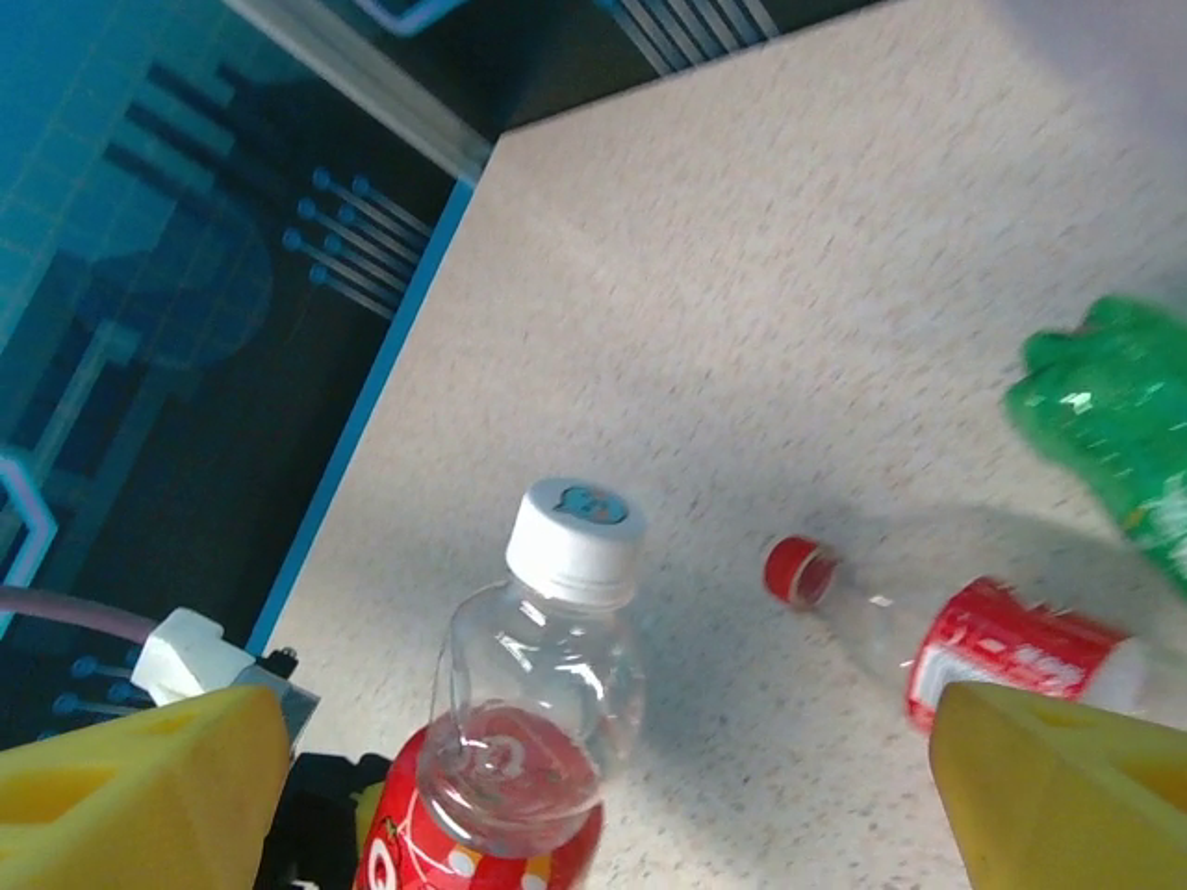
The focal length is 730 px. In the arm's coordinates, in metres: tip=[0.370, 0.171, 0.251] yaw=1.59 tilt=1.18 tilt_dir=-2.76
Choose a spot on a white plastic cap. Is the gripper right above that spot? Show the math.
White plastic cap: pixel (575, 538)
Going straight down, the gripper lands at: (1068, 845)
Offset right in the picture: about -0.040 m
Offset up in the picture: about 0.053 m
Picture right, in the arm's axes = (cos(yaw), sin(yaw)) = (cos(1.59), sin(1.59)) = (-0.019, 1.000)
Picture up, in the arm's axes = (-sin(yaw), cos(yaw)) = (-1.000, -0.019)
Move = offset right * picture right + offset up * picture up = -0.040 * (-0.019, 1.000) + 0.053 * (-1.000, -0.019) = (-0.052, -0.041) m
Goal = tip + move = (0.370, 0.171) + (-0.052, -0.041) = (0.318, 0.130) m
Distance to move = sqrt((-0.052)^2 + (-0.041)^2) = 0.066 m
Lined up (within 0.02 m)? 0.066 >= 0.02, so no
